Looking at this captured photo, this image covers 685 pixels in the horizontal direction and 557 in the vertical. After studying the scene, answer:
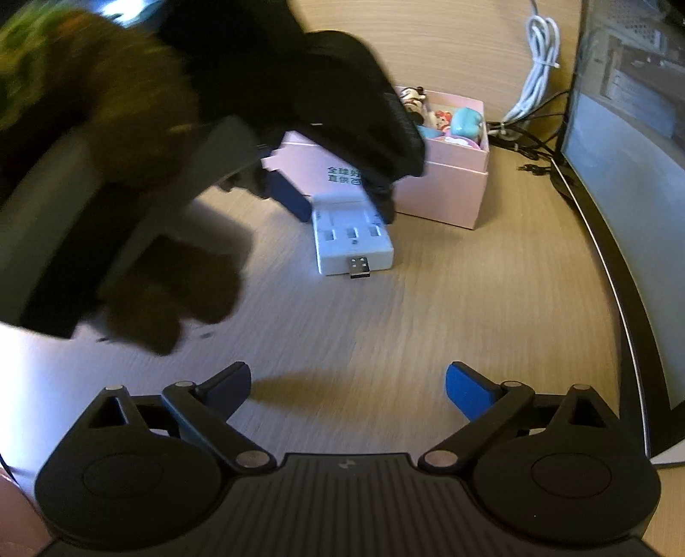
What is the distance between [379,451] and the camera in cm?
13.5

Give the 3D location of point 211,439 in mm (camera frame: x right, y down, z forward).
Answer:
(-29, 33, 61)

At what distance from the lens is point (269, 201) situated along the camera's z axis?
0.871ft

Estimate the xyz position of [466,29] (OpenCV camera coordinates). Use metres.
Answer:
(0.155, -0.330, 0.287)

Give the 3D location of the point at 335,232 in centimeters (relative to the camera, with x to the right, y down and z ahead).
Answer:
(-0.6, -3.8, 21.1)

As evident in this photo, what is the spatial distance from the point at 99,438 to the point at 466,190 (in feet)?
0.782

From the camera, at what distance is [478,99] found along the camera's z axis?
0.351m

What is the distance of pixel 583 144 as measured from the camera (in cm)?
23.2

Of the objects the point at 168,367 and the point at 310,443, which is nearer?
the point at 310,443

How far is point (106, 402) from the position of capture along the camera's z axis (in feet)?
0.216

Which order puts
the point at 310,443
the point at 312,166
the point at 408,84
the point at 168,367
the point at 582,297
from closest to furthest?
the point at 310,443 < the point at 168,367 < the point at 582,297 < the point at 312,166 < the point at 408,84

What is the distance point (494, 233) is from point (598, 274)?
9.7 cm

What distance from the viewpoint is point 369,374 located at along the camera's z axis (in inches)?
6.36

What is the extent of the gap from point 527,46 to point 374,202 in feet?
1.119

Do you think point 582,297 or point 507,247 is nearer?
point 582,297

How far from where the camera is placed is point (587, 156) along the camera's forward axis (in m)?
0.225

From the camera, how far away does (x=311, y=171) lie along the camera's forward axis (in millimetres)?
254

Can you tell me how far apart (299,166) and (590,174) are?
0.268 metres

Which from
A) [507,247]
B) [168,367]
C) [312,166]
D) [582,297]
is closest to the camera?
[168,367]

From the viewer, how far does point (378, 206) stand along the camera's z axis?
0.196 meters

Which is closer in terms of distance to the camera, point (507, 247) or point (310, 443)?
point (310, 443)

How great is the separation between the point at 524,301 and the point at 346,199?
147 mm

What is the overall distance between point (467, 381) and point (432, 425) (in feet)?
0.156
